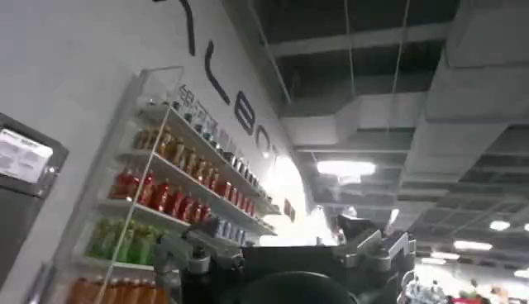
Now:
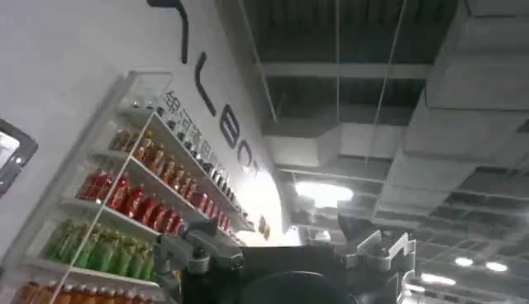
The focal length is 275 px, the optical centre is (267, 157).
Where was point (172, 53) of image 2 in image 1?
[179, 46]
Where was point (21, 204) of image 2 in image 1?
[60, 208]
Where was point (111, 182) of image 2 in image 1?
[138, 180]
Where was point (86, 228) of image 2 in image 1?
[121, 225]
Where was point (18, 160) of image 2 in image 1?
[53, 166]
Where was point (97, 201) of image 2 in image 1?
[128, 199]
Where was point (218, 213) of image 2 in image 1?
[243, 199]
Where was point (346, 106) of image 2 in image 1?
[361, 78]
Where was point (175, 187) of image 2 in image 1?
[199, 178]
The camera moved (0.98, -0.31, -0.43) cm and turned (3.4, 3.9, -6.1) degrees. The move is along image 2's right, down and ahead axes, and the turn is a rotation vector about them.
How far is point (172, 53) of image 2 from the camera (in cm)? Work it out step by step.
In image 1: (179, 46)
Lens distortion: small
Without the rotation = (179, 46) rotated by (-3.4, -3.9, 6.1) degrees = (172, 53)
Shift in x = 172 - 172 = 0 px, too small to triangulate
Depth: about 239.2 cm
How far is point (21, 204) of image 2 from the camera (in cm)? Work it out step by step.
In image 1: (60, 208)
Lens distortion: small
Without the rotation = (60, 208) rotated by (-3.4, -3.9, 6.1) degrees = (21, 204)
Shift in x = 21 - 21 = 0 px, too small to triangulate
Depth: about 136.9 cm
